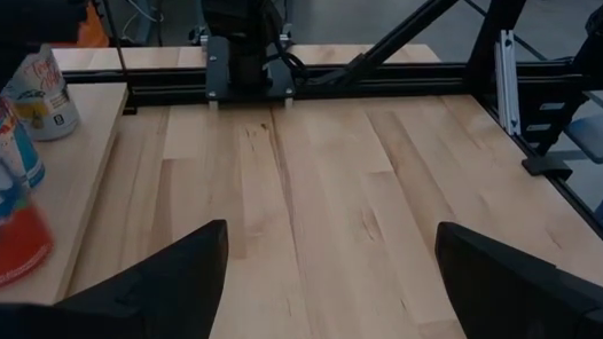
### Camera distance of pixel x=13, y=187? (Unit: cm) Roughly is fine.
Around 24cm.

### Camera distance of pixel x=71, y=14? (Unit: cm) Roughly is fine.
Around 17cm.

### Camera distance of pixel x=323, y=312? (Unit: cm) Roughly is fine.
Around 32cm.

